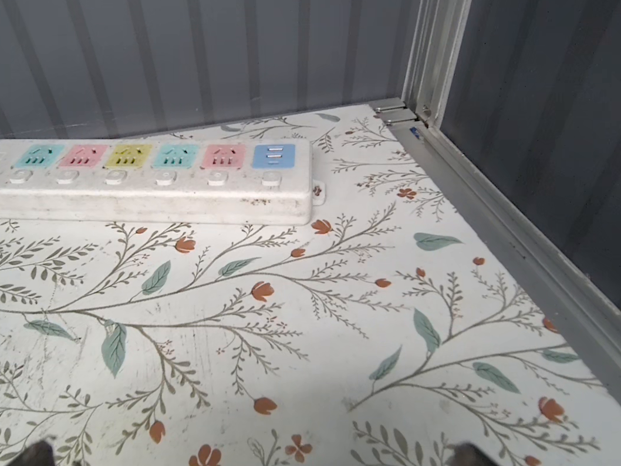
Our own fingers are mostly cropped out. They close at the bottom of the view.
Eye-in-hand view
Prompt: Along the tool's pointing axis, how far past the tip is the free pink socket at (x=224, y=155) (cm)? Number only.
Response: 26.7

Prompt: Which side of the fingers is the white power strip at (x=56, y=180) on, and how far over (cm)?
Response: left by 15.6

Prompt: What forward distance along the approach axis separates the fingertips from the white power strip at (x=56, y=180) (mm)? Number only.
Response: 248

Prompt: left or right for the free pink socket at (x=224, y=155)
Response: left

